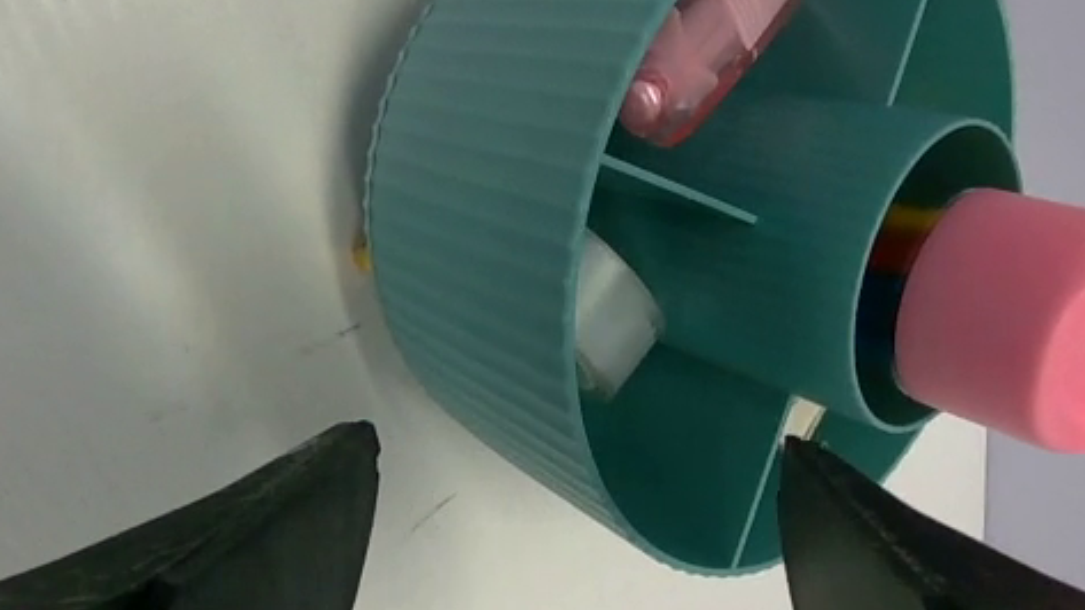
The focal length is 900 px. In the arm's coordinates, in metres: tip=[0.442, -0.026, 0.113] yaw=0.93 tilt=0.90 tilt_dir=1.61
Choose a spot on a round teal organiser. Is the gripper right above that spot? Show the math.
Round teal organiser: pixel (879, 92)
Going straight down, the gripper lands at: (300, 314)
Offset right in the picture: about 0.086 m
Offset up in the picture: about 0.053 m
Picture right, in the arm's axes = (cos(yaw), sin(yaw)) = (cos(0.93), sin(0.93)) = (0.598, 0.802)
Picture up, in the arm's axes = (-sin(yaw), cos(yaw)) = (-0.802, 0.598)
Move = offset right * picture right + offset up * picture up = 0.086 * (0.598, 0.802) + 0.053 * (-0.802, 0.598) = (0.009, 0.101) m
Target = tip + move = (0.442, -0.026) + (0.009, 0.101) = (0.451, 0.075) m
Length of the move = sqrt(0.009^2 + 0.101^2) = 0.101 m
Lined up (within 0.02 m)? 0.101 >= 0.02, so no
